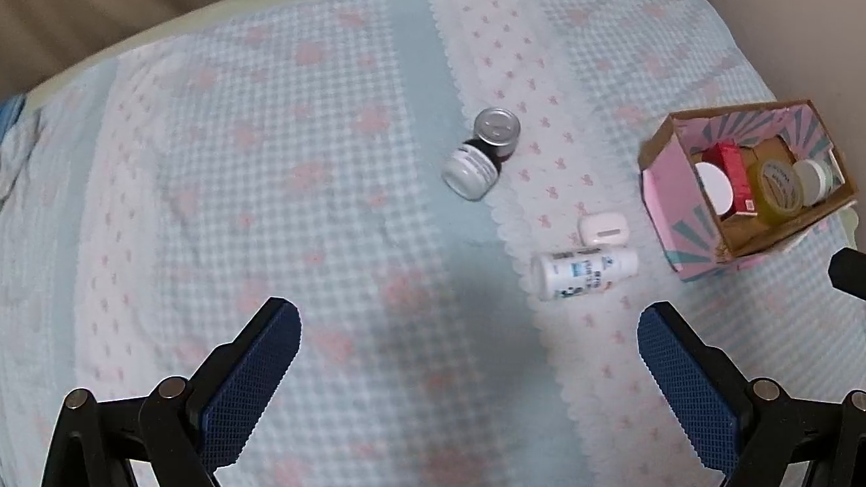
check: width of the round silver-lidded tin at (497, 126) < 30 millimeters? No
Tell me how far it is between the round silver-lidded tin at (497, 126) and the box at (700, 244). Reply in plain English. They're about 261 millimeters apart.
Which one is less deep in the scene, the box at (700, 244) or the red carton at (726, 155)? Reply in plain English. The box.
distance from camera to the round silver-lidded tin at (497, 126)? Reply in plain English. I'd say 449 millimeters.
